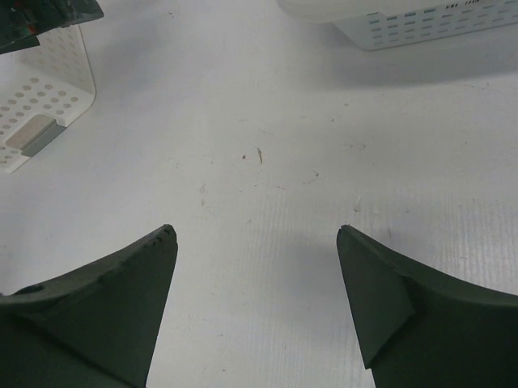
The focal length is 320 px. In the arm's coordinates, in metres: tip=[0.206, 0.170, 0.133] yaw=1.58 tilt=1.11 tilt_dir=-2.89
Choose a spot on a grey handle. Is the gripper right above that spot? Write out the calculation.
Grey handle: at (32, 137)
Where the gripper would land: (320, 241)
Error right in the picture ≈ -0.373 m
Error up in the picture ≈ 0.137 m
Picture right, in the arm's axes = (cos(yaw), sin(yaw)) = (cos(1.58), sin(1.58)) = (-0.009, 1.000)
Picture up, in the arm's axes = (-sin(yaw), cos(yaw)) = (-1.000, -0.009)
Move = error right × picture right + error up × picture up = -0.373 × (-0.009, 1.000) + 0.137 × (-1.000, -0.009) = (-0.134, -0.374) m
Target = tip + move = (0.206, 0.170) + (-0.134, -0.374) = (0.072, -0.204) m
Distance to move = √((-0.134)² + (-0.374)²) = 0.397 m
Lined up (within 0.02 m)? 0.397 ≥ 0.02, so no
